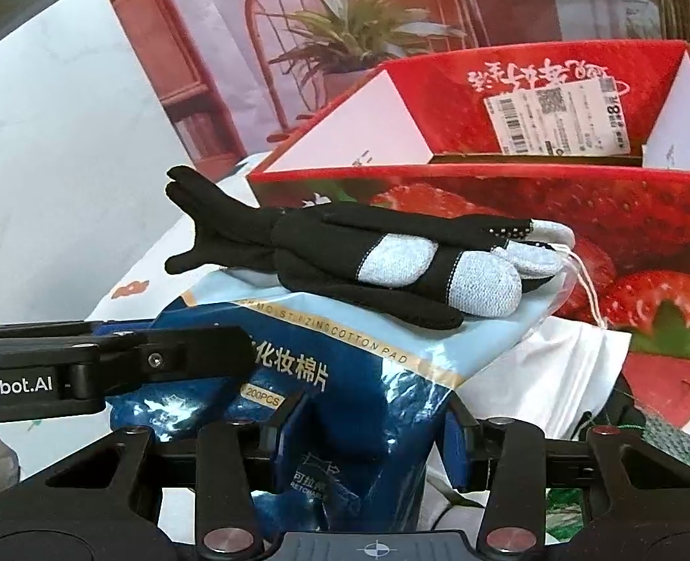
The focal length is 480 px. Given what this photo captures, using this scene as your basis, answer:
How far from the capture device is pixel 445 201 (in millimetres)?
262

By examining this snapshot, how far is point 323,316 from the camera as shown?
0.155 m

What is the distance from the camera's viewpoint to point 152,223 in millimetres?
1324

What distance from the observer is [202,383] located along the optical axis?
16.6 centimetres

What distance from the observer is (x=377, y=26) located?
0.681 m

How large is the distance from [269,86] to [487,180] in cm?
73.6

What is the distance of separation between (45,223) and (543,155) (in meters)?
1.267

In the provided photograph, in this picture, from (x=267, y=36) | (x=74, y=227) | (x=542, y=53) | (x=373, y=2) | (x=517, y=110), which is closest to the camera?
(x=542, y=53)

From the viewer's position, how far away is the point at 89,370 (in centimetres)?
12.7

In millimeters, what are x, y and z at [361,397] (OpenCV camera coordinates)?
(4, 33, 132)

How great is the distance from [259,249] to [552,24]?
57.2 centimetres

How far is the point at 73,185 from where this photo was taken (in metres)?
1.168

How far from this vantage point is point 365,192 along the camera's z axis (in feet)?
0.950

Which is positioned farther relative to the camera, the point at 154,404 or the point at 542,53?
the point at 542,53

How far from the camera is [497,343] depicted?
142mm

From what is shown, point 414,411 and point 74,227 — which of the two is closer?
point 414,411

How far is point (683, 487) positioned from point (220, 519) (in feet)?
0.243

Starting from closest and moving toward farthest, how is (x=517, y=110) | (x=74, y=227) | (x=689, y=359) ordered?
(x=689, y=359), (x=517, y=110), (x=74, y=227)

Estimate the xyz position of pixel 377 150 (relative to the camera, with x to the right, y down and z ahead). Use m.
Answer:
(0.030, -0.124, 0.449)

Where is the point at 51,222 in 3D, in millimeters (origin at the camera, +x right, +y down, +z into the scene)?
(-827, -163, 1173)

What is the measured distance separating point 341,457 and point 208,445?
5.6 cm

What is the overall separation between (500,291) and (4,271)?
4.720 feet

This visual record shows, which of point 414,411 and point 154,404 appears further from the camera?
point 154,404
